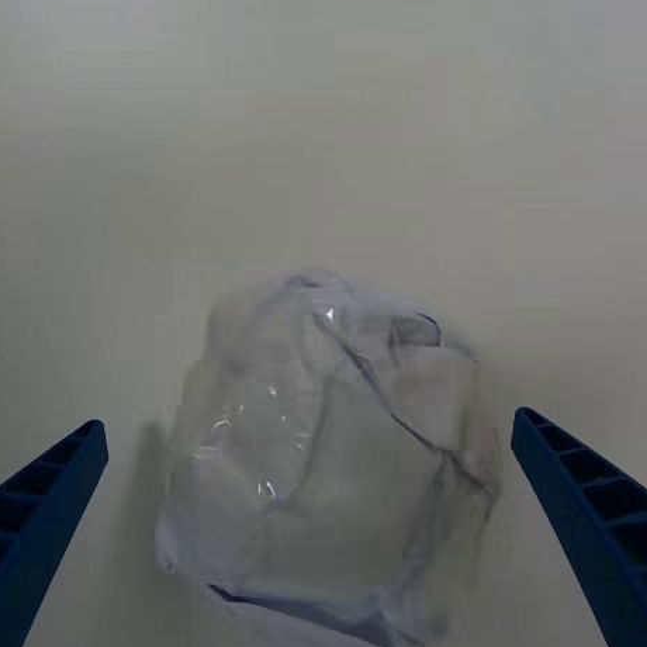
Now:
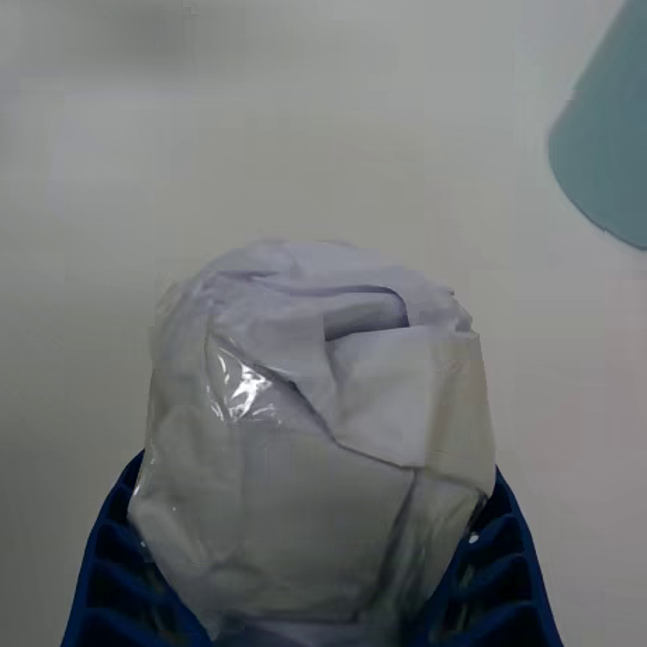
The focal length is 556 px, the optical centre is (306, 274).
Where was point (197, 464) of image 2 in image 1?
moved
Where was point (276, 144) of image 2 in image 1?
out of view
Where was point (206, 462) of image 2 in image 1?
moved
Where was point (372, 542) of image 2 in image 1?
moved
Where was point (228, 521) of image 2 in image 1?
moved
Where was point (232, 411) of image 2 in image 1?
moved
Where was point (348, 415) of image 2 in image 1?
moved
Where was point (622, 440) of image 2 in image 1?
out of view
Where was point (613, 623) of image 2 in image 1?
out of view
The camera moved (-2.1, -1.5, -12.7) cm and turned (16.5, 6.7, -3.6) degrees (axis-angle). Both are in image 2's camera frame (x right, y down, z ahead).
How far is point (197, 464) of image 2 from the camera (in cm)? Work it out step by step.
Same point in image 1: it moved, so can't triangulate
Depth ≈ 9.4 cm
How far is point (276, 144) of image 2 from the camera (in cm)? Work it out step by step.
Same point in image 1: out of view, so can't triangulate
Depth ≈ 38.3 cm
